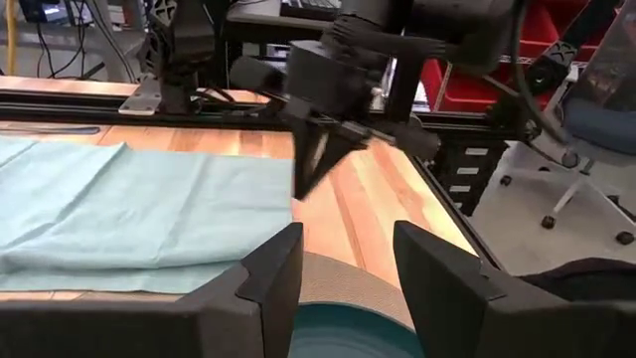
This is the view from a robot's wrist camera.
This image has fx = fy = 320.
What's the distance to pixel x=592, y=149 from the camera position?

64.3 inches.

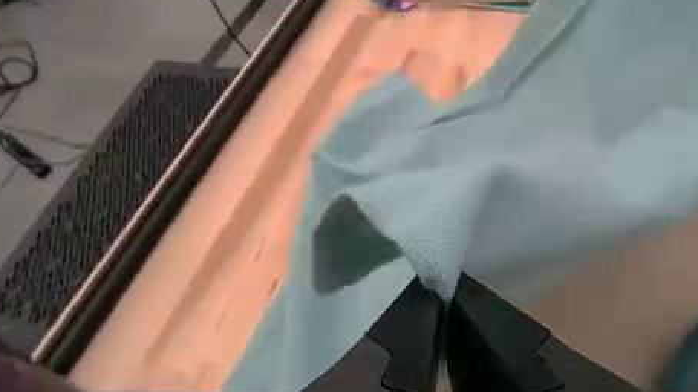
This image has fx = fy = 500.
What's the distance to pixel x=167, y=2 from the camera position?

89.8 inches.

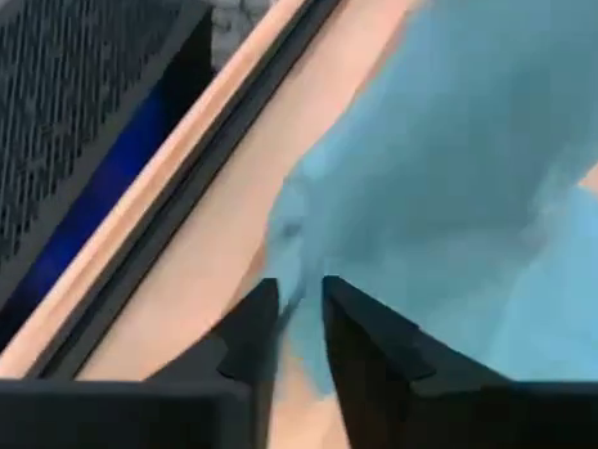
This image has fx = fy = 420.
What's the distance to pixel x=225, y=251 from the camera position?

10.6 inches.

